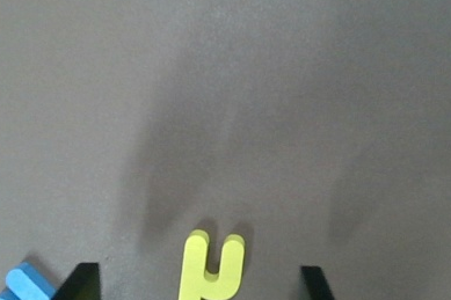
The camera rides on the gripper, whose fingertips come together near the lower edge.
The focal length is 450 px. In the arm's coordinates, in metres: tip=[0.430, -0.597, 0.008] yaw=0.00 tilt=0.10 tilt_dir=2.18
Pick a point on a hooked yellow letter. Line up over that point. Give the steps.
Hooked yellow letter: pixel (198, 284)
Where the gripper would land: (202, 287)
Error right in the picture ≈ -0.001 m
Error up in the picture ≈ 0.002 m
Picture right, in the arm's axes = (cos(yaw), sin(yaw)) = (cos(0.00), sin(0.00)) = (1.000, 0.000)
Picture up, in the arm's axes = (-sin(yaw), cos(yaw)) = (0.000, 1.000)
Move = error right * picture right + error up * picture up = -0.001 * (1.000, 0.000) + 0.002 * (0.000, 1.000) = (-0.001, 0.002) m
Goal = tip + move = (0.430, -0.597) + (-0.001, 0.002) = (0.429, -0.595) m
Length of the move = sqrt((-0.001)^2 + 0.002^2) = 0.002 m
Lined up before the move (within 0.02 m)? 0.002 < 0.02, so yes
